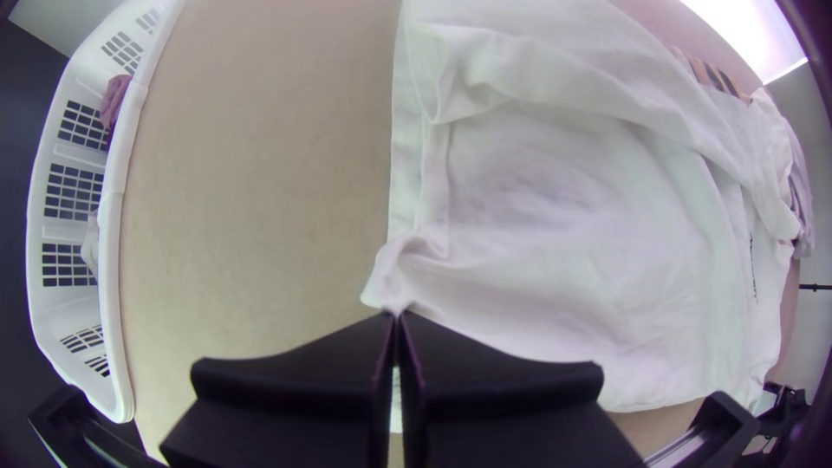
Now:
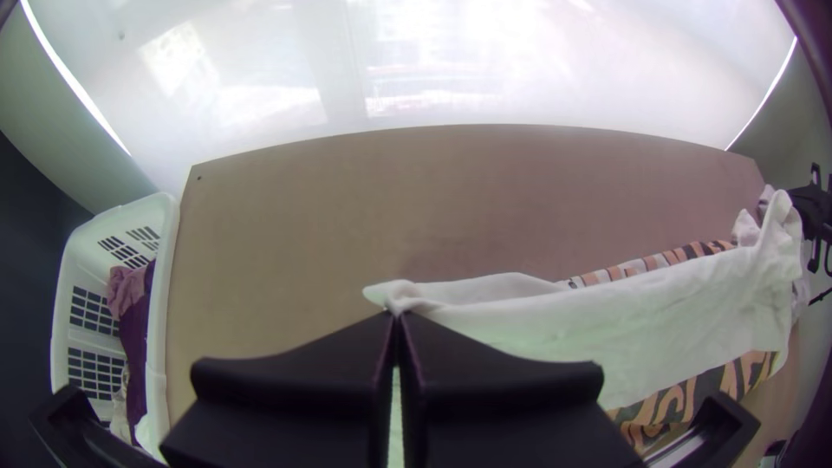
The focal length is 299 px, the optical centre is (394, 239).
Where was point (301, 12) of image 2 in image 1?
out of view
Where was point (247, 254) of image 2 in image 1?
out of view
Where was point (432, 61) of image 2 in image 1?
out of view
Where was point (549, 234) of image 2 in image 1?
out of view
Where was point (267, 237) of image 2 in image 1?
out of view
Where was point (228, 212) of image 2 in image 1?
out of view
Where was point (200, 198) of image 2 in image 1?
out of view
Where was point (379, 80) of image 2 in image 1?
out of view
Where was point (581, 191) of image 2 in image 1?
out of view
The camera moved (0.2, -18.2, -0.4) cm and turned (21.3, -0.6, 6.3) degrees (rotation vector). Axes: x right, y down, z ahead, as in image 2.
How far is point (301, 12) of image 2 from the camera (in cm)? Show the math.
Match in image 1: out of view, so can't triangulate
Depth ~ 33.3 cm
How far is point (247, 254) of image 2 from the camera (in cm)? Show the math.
Match in image 1: out of view, so can't triangulate
Depth ~ 27.1 cm
